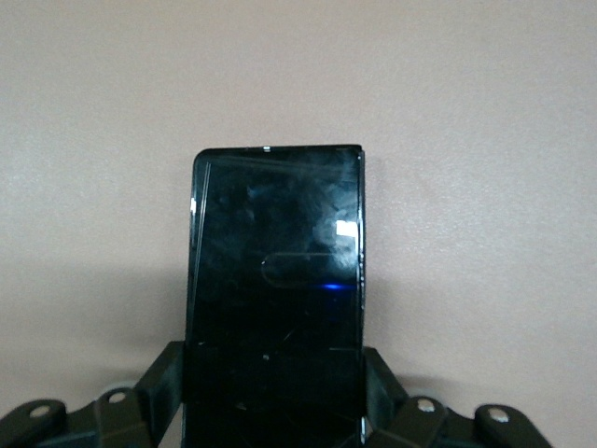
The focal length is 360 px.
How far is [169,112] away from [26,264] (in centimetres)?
9.8

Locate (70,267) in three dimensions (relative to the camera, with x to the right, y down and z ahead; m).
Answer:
(-0.107, 0.019, 0.166)

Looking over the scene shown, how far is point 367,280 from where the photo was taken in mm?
152

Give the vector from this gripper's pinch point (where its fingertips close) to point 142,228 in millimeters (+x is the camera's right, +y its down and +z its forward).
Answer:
(-62, -58, 0)

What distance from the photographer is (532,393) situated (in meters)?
0.142

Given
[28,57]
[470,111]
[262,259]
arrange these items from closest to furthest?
[262,259] < [470,111] < [28,57]

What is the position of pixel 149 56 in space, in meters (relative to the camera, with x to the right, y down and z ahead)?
(-0.072, -0.081, 0.171)

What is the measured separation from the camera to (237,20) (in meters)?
0.169

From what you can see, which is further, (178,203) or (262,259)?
(178,203)

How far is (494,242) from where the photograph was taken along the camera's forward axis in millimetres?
149

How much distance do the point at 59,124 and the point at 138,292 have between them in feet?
0.299

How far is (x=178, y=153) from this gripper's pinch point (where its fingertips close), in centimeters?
10.3

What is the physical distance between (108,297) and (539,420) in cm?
18.8

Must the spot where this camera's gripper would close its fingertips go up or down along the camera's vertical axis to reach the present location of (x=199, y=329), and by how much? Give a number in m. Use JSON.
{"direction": "up", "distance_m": 0.021}

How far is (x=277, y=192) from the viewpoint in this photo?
136mm

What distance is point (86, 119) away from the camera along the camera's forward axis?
0.563ft

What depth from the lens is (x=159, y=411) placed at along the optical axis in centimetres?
12.4

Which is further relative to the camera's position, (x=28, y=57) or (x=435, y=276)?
(x=28, y=57)

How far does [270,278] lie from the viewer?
0.133 meters

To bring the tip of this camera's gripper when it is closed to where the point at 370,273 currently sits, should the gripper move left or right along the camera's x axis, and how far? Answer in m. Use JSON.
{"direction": "right", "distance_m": 0.040}

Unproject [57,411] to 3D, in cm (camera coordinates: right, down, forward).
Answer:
(-7.2, 5.5, 10.5)

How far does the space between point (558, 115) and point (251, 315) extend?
151 mm

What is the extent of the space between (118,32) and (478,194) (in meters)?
0.184

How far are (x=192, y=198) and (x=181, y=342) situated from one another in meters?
0.063

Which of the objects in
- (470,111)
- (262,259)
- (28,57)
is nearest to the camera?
(262,259)

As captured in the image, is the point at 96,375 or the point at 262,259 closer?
the point at 262,259

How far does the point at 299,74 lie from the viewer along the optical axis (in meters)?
0.163
